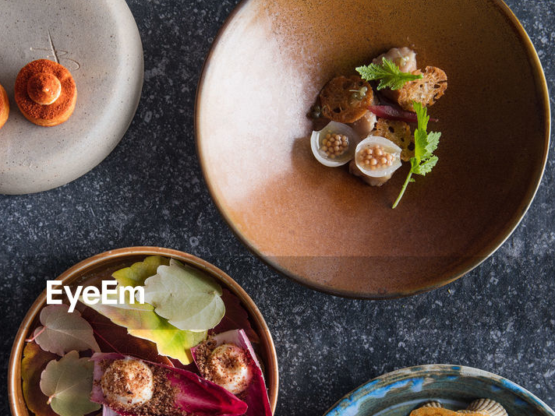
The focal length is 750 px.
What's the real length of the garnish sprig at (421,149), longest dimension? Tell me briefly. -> 62 millimetres, roughly.
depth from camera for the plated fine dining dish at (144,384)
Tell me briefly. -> That's 433 millimetres.
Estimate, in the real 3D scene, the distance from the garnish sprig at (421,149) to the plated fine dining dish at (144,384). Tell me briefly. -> roughly 219 millimetres
